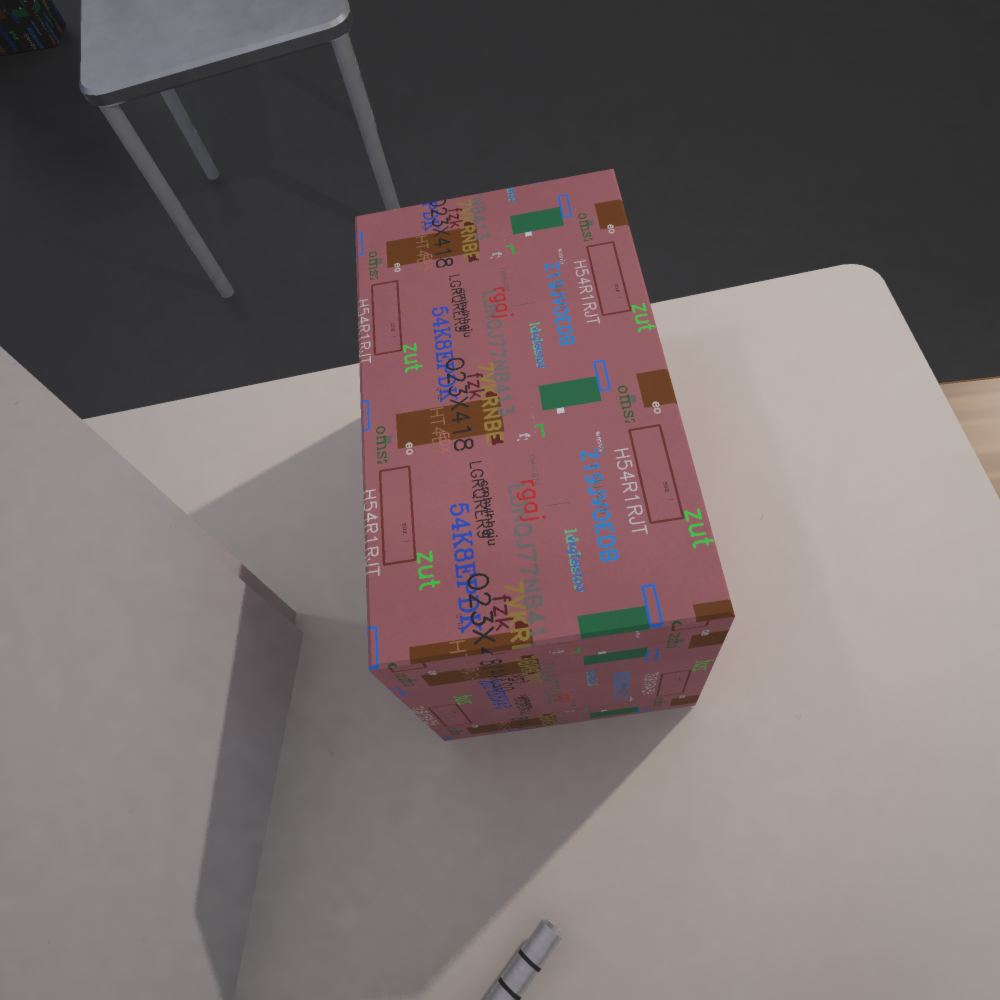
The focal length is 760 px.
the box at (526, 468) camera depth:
161mm
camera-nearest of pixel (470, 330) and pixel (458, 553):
pixel (458, 553)
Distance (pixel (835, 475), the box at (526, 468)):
123mm
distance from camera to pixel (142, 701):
153mm
